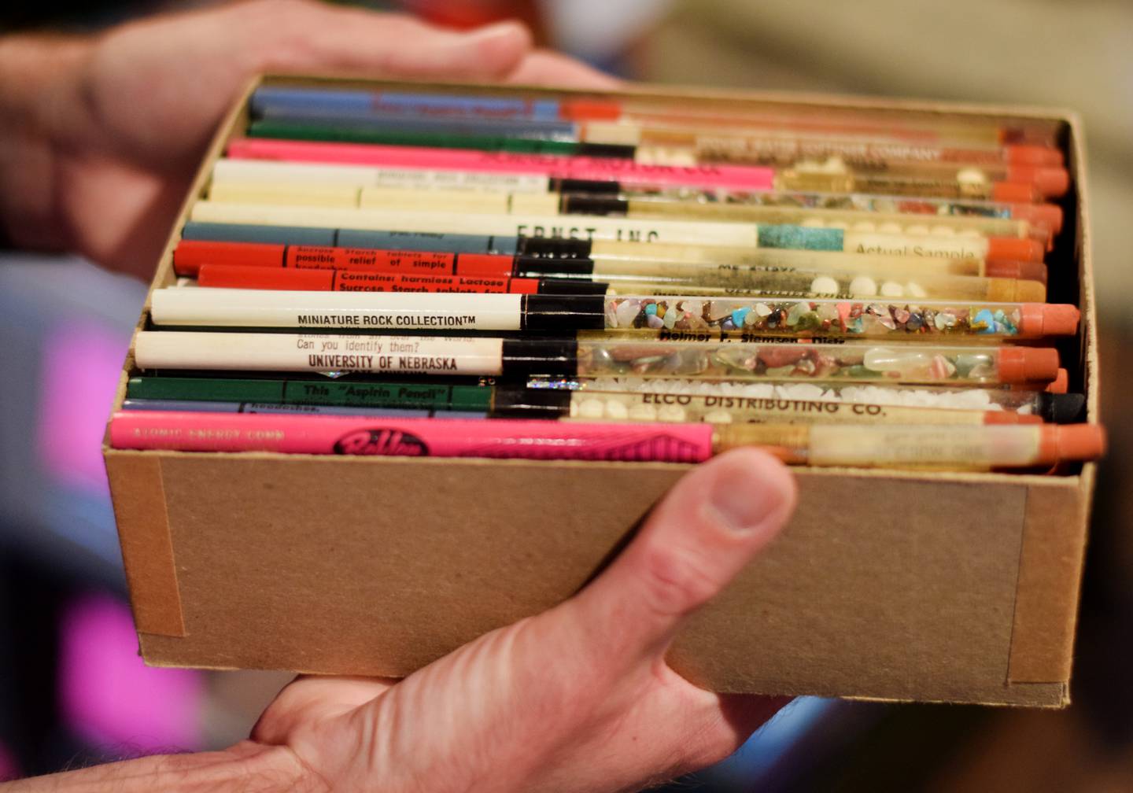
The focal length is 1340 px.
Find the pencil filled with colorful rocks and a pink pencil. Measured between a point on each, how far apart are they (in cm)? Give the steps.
Pencil filled with colorful rocks: pixel (613, 289), depth ≈ 20.7 cm
Pink pencil: pixel (613, 437), depth ≈ 18.9 cm
Gap across the image ≈ 2.2 cm
Depth gap = 20.7 − 18.9 = 1.8 cm
Straight-line distance = √(gap across the image² + depth gap²) = √(2.2² + 1.8²) = 2.8 cm
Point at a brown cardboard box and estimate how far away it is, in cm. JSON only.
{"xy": [566, 520], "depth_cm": 19.1}
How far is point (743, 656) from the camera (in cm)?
20.5
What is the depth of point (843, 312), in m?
0.20
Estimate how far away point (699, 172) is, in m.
0.23
